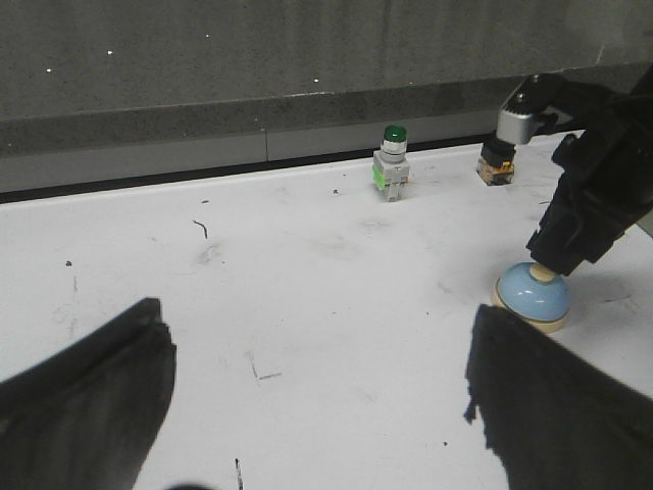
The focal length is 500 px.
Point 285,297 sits 449 mm from the camera.
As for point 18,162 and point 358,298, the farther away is point 18,162.
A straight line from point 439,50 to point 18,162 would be 509 mm long.
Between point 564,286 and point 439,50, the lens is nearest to point 564,286.
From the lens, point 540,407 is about 84 mm away.
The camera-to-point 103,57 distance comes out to 601 mm.
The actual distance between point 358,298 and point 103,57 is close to 423 mm.
